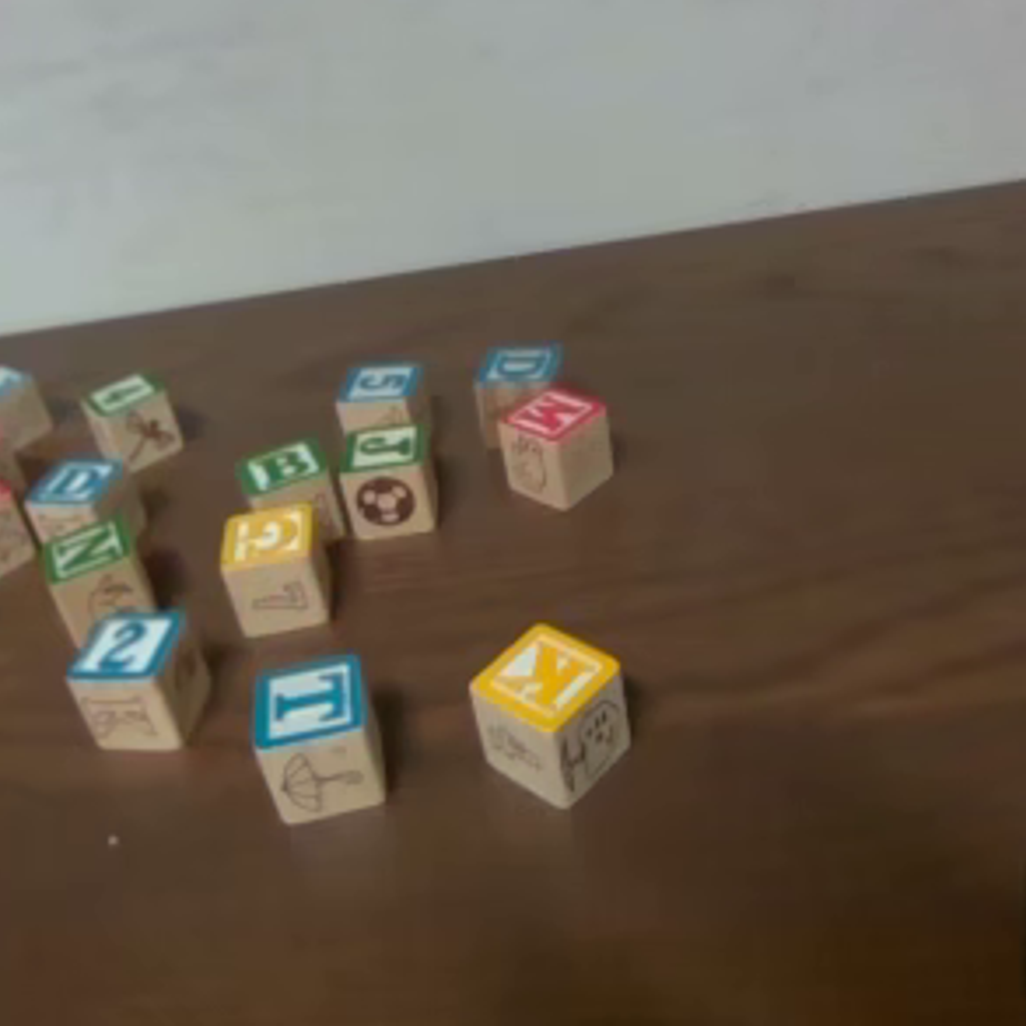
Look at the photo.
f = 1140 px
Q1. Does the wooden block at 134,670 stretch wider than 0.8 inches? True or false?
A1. True.

